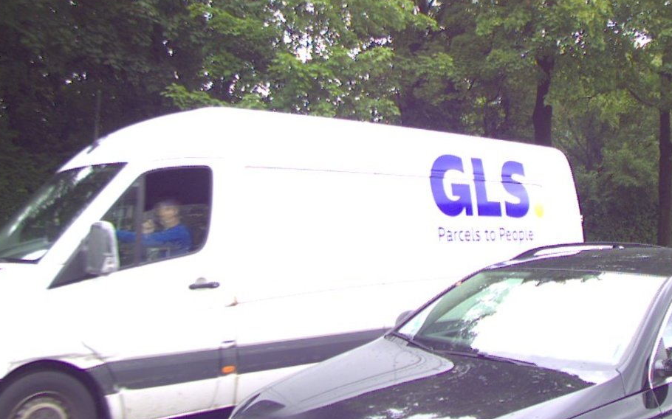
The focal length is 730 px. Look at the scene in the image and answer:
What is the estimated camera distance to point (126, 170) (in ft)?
17.7

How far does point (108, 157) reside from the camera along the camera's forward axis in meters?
5.71

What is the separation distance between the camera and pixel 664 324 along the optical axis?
3.96 meters

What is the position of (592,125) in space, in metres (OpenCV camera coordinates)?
(11.80, -3.68, 33.49)

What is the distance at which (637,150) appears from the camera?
30.5m

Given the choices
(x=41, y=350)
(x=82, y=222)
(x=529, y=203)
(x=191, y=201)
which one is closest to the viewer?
(x=41, y=350)

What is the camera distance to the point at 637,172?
29.6 meters

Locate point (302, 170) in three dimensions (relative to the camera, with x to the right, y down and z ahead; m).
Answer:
(-0.27, -0.30, 6.12)

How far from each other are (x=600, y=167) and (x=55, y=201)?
1288 inches

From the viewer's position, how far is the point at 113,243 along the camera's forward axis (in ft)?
16.1

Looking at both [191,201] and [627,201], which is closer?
[191,201]

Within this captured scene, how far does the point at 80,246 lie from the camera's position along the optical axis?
194 inches

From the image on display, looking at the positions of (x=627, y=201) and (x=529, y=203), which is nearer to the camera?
(x=529, y=203)

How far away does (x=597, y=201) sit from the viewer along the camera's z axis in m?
29.9

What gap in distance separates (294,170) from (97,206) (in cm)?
172

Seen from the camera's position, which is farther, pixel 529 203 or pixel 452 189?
pixel 529 203

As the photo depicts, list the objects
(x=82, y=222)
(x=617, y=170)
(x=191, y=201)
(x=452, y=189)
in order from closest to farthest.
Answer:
1. (x=82, y=222)
2. (x=191, y=201)
3. (x=452, y=189)
4. (x=617, y=170)

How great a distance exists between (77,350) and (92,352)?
0.10 metres

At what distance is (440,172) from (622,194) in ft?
82.3

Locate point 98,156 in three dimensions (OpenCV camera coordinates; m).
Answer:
(-1.88, -0.40, 5.92)

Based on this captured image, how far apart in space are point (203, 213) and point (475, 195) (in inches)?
118

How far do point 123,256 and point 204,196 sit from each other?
1.48m

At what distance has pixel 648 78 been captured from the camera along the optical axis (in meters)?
22.7
